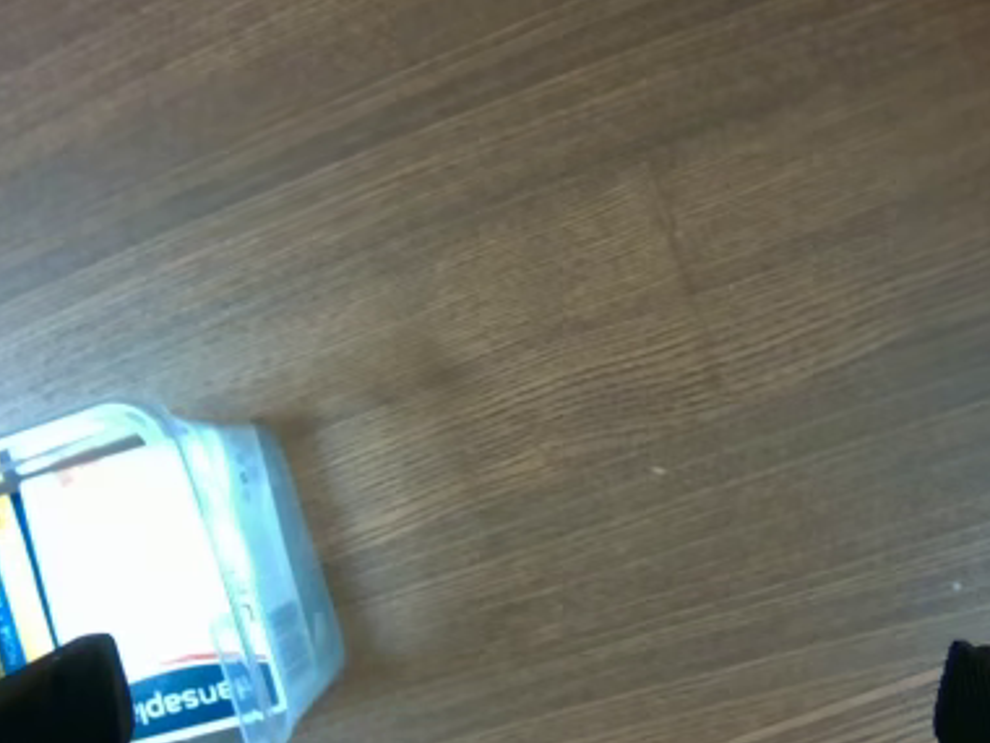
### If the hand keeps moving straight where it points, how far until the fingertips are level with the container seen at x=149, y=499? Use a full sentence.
Counting only the direction the gripper points, the container seen at x=149, y=499 is ahead of the jaw tips by 18.9 centimeters.

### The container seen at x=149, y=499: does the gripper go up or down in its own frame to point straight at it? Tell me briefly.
Shift down.

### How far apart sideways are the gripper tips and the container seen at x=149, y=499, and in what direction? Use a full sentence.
The left/right gap between the gripper fingers and the container seen at x=149, y=499 measures 15.0 centimeters to the left.

